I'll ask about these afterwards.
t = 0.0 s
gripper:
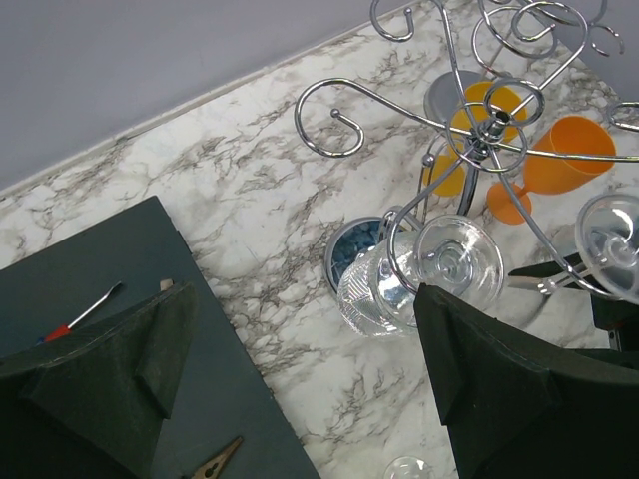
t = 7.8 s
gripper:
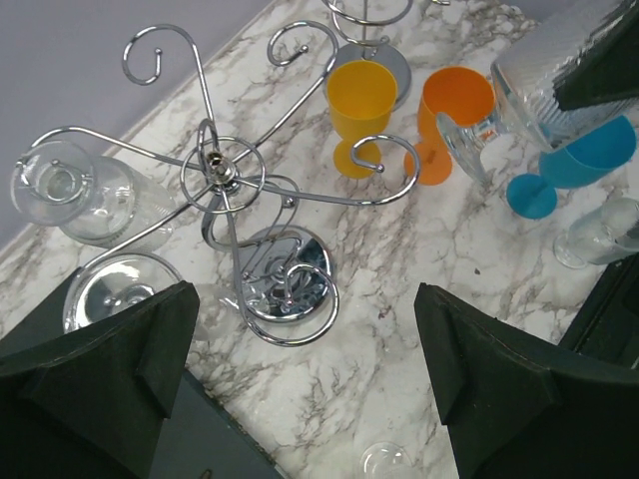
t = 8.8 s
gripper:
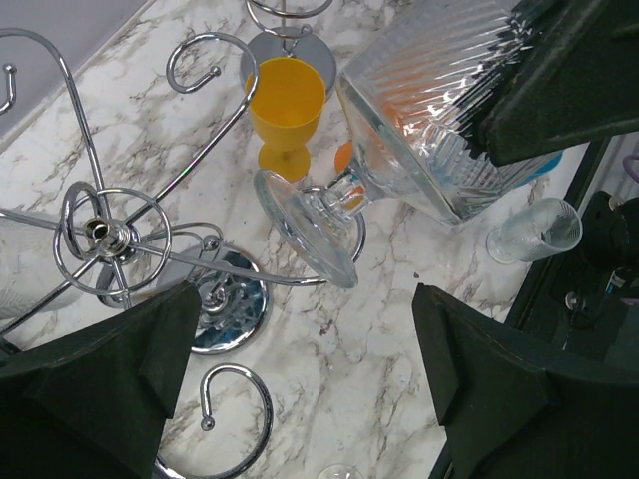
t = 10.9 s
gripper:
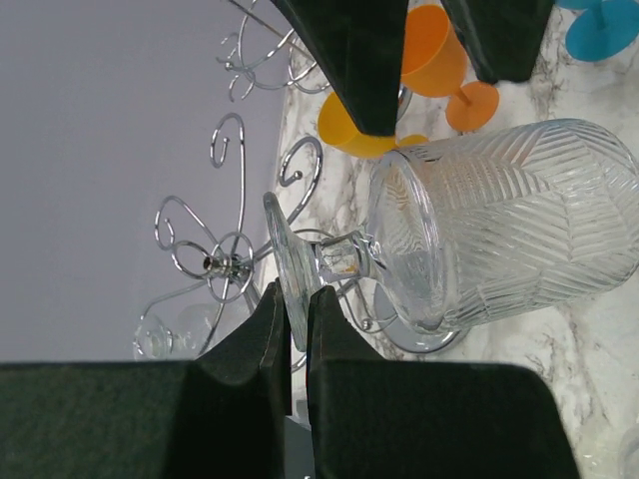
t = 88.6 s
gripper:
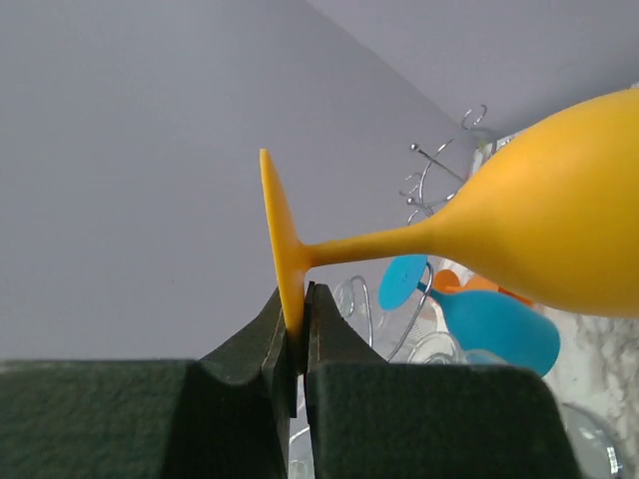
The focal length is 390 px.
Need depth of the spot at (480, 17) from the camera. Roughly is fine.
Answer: Approximately 0.71m.
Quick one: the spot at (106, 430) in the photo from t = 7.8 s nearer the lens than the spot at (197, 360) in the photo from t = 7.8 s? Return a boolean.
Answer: true
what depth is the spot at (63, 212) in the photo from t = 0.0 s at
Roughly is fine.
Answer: It's 0.54m away.
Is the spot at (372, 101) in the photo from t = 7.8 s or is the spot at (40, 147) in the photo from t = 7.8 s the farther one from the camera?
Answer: The spot at (372, 101) in the photo from t = 7.8 s is the farther one.
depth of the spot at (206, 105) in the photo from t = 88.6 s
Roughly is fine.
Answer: Its depth is about 0.69m.
